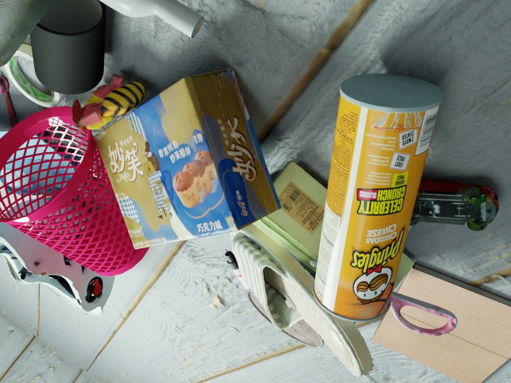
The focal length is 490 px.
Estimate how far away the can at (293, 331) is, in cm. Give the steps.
Edge pixels: (248, 298), (323, 341)
Actual span across the line of sight ≈ 12.5 cm
Apparent span = sqrt((323 - 248)^2 + (341 - 298)^2) = 86 px
Distance = focal length * actual span / apparent span = 490 * 12.5 / 86 = 71.2 cm
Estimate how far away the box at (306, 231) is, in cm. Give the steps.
Edge pixels: (273, 182), (398, 287)
Actual span across the line of sight ≈ 18.7 cm
Apparent span = sqrt((398 - 273)^2 + (287 - 182)^2) = 163 px
Distance = focal length * actual span / apparent span = 490 * 18.7 / 163 = 56.2 cm
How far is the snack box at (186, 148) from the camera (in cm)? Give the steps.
Edge pixels: (178, 80), (230, 231)
Actual span across the line of sight ≈ 18.1 cm
Apparent span = sqrt((230 - 178)^2 + (231 - 80)^2) = 160 px
Distance = focal length * actual span / apparent span = 490 * 18.1 / 160 = 55.4 cm
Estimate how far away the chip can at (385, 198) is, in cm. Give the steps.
Edge pixels: (395, 74), (334, 315)
Actual span across the line of sight ≈ 22.0 cm
Apparent span = sqrt((395 - 334)^2 + (315 - 74)^2) = 249 px
Distance = focal length * actual span / apparent span = 490 * 22.0 / 249 = 43.3 cm
